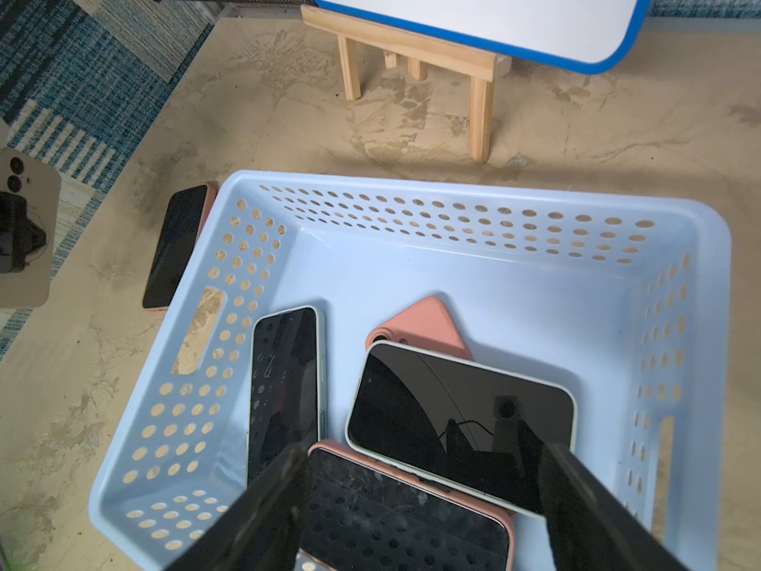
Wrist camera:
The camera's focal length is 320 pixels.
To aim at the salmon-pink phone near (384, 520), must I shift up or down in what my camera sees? down
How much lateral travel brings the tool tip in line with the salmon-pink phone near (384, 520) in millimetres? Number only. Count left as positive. 29
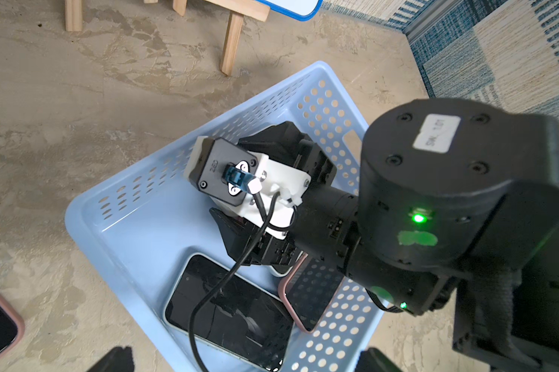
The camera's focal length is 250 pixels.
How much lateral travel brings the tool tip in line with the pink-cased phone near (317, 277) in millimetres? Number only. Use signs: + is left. -86
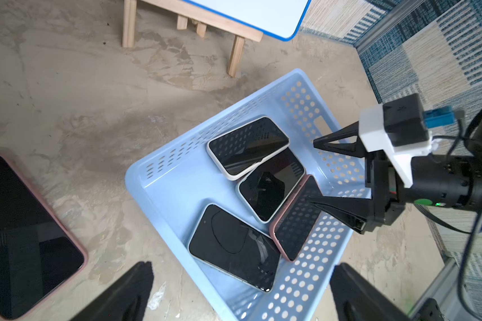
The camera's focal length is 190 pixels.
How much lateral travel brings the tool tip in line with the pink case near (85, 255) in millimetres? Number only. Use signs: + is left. 172
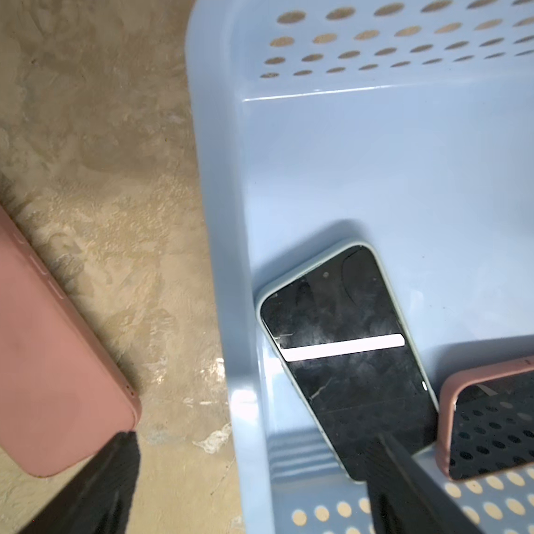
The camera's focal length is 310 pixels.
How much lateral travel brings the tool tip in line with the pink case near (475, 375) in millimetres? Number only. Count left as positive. -135
